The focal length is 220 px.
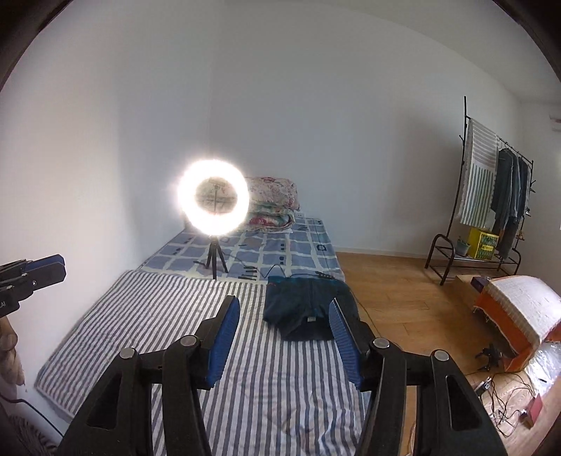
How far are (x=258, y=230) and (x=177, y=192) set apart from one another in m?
0.616

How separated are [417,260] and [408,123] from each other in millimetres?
1400

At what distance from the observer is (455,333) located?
1.008 metres

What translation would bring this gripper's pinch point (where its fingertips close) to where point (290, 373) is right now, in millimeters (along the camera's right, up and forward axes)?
(23, -321, 382)

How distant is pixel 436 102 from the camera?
1429mm

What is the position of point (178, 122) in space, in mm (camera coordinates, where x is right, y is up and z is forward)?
(-685, 797, 1168)

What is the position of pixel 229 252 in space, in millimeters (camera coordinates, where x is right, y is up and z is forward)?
(-283, -54, 1164)

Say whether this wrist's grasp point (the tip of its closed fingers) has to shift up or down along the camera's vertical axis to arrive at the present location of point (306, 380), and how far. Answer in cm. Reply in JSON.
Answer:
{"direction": "down", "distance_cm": 33.3}

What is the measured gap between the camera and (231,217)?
837 mm

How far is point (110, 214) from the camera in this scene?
0.728 metres

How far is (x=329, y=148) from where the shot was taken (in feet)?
5.648

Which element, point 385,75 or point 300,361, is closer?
point 300,361

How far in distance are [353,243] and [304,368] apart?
168.6cm

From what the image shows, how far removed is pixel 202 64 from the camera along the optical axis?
4.119ft

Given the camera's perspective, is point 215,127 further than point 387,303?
Yes

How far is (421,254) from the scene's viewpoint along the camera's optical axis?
2082mm

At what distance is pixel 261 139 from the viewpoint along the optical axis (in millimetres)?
1700

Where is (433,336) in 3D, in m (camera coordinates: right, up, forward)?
(0.950, -0.591, 1.008)

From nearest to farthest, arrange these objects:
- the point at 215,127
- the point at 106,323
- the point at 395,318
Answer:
1. the point at 106,323
2. the point at 395,318
3. the point at 215,127

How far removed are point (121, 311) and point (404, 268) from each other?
2.123 meters

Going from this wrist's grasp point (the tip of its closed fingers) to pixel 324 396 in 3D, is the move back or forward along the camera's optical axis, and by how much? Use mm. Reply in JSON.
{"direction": "forward", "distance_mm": 313}

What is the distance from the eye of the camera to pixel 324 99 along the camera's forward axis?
1547mm

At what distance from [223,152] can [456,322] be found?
2.328m

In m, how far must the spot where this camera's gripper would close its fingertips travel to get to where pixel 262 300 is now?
0.698

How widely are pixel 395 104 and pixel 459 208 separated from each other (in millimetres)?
1204

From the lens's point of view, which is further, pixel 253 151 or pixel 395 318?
pixel 253 151

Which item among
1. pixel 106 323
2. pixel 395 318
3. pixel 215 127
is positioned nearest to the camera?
pixel 106 323
